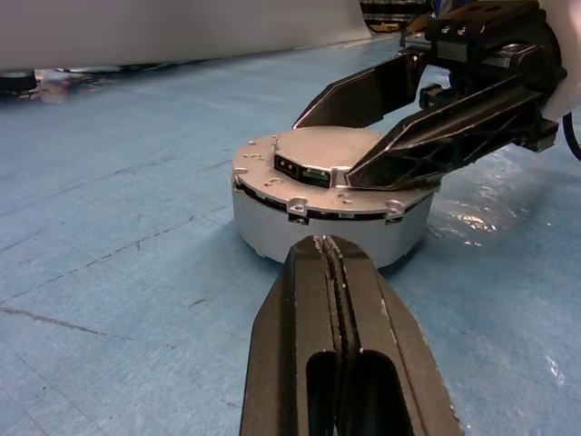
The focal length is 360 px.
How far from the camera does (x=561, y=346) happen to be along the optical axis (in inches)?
5.05

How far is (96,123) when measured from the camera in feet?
1.136

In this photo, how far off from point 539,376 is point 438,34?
0.468 feet

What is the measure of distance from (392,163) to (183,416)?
0.350 ft

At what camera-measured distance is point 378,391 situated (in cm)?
6.0

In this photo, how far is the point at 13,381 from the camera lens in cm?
11.1

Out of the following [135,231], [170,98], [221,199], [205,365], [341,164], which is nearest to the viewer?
[205,365]

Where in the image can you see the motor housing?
(318,232)

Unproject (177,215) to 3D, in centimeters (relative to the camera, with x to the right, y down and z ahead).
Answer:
(-6.3, -0.3, 19.8)

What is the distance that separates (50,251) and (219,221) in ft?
0.266

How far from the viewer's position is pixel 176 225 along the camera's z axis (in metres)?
0.190

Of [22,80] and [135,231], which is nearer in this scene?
[135,231]

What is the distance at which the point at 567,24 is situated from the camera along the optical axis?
138 millimetres

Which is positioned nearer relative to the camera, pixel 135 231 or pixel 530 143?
pixel 530 143

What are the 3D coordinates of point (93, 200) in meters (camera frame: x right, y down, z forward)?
(-0.118, -0.012, 0.213)

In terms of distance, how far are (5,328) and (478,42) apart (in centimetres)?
20.9

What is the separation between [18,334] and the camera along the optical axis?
0.127m

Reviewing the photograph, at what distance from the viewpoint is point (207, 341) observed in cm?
12.5
